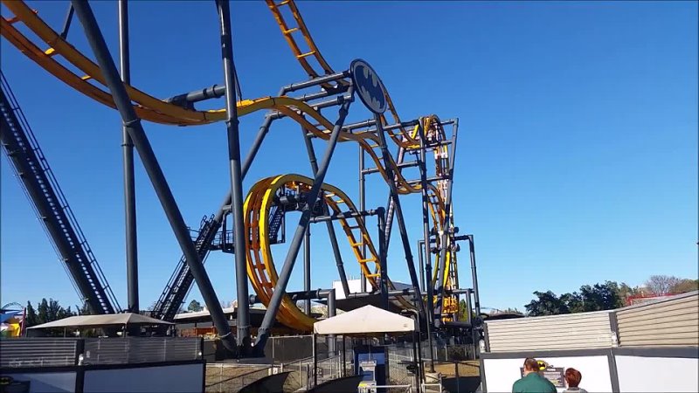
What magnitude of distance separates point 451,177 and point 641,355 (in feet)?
95.9

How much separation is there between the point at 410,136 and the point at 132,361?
27602 mm

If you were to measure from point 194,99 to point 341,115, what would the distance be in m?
7.16

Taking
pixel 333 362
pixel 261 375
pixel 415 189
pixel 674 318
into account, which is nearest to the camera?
pixel 674 318

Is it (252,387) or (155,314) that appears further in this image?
(155,314)

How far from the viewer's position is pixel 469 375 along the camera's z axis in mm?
20234

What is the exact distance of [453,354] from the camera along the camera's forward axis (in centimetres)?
2770

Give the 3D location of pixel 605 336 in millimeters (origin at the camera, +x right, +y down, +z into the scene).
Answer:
(4182, 2287, 9258)

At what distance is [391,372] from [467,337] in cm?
2495

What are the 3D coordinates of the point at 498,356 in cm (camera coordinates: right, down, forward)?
(263, 283, 1002)

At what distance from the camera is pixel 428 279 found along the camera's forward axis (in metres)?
30.4

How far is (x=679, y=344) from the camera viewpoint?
22.1 ft

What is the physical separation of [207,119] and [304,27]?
9.01 meters

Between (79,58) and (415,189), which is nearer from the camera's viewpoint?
(79,58)

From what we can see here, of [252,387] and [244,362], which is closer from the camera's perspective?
[252,387]

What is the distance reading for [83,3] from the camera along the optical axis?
32.3ft

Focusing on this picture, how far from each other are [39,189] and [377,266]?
2083cm

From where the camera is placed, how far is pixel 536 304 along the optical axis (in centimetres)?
5234

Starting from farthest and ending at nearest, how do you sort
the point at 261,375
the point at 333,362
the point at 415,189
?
1. the point at 415,189
2. the point at 333,362
3. the point at 261,375

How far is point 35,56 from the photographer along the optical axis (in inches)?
460

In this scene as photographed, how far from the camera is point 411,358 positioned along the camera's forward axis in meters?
19.1

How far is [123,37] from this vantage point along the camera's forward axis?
13758mm

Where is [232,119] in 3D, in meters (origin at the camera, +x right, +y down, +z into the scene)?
(-2.88, -1.91, 14.00)
